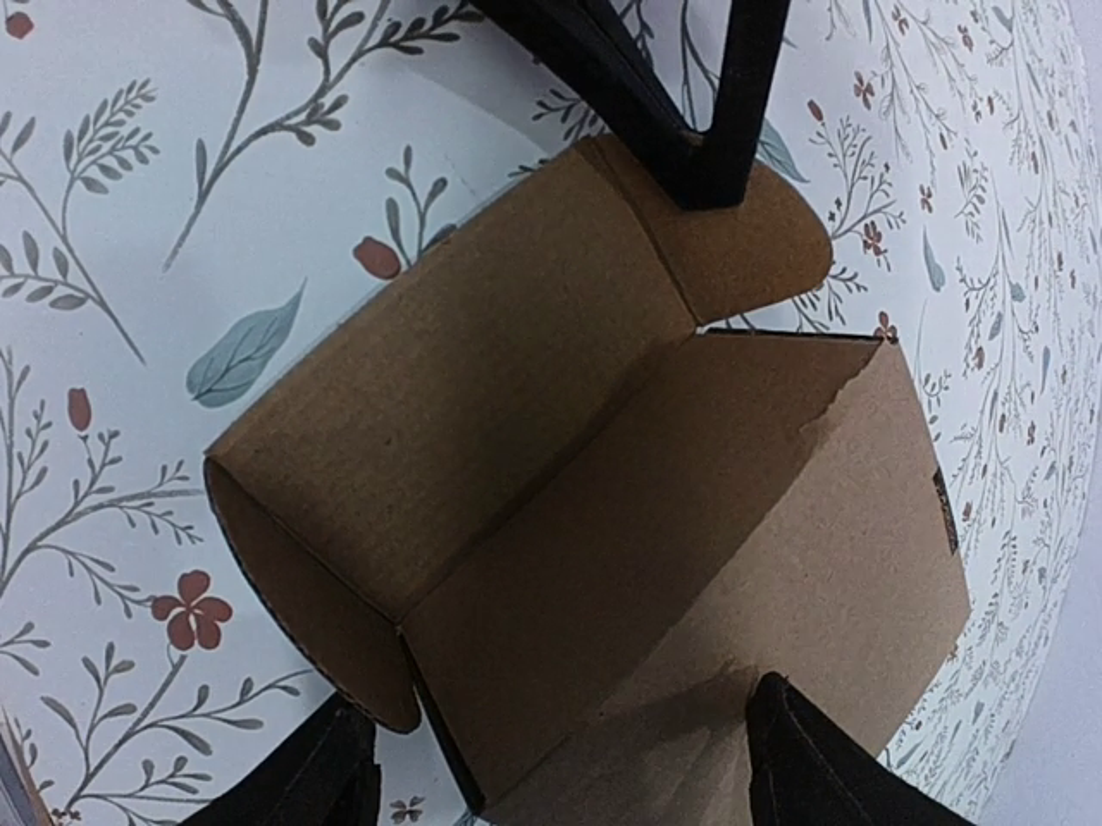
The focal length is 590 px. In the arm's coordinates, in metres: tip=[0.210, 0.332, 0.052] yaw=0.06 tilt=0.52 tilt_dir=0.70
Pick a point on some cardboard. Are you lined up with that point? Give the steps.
Cardboard: pixel (544, 506)
Where the gripper would land: (560, 712)
Offset right in the picture ≈ 0.013 m (measured parallel to the ground, though from here the point appears left of the landing spot)
Offset up in the picture ≈ 0.027 m
Picture right, in the arm's axes = (cos(yaw), sin(yaw)) = (cos(0.06), sin(0.06)) = (0.998, 0.060)
Picture up, in the arm's axes = (-sin(yaw), cos(yaw)) = (-0.060, 0.998)
Move = offset right × picture right + offset up × picture up = 0.013 × (0.998, 0.060) + 0.027 × (-0.060, 0.998) = (0.011, 0.028) m
Goal = tip + move = (0.210, 0.332) + (0.011, 0.028) = (0.221, 0.360) m
Length of the move = √(0.011² + 0.028²) = 0.030 m
Lined up (within 0.02 m)? 0.030 ≥ 0.02, so no
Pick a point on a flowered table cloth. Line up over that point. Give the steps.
Flowered table cloth: pixel (228, 167)
Where the gripper would land: (560, 712)
Offset right in the picture ≈ -0.051 m
Offset up in the picture ≈ 0.100 m
Picture right, in the arm's axes = (cos(yaw), sin(yaw)) = (cos(0.06), sin(0.06)) = (0.998, 0.060)
Picture up, in the arm's axes = (-sin(yaw), cos(yaw)) = (-0.060, 0.998)
Move = offset right × picture right + offset up × picture up = -0.051 × (0.998, 0.060) + 0.100 × (-0.060, 0.998) = (-0.057, 0.097) m
Goal = tip + move = (0.210, 0.332) + (-0.057, 0.097) = (0.153, 0.429) m
Length of the move = √((-0.057)² + 0.097²) = 0.113 m
Lined up before moving (within 0.02 m)? 0.113 ≥ 0.02, so no
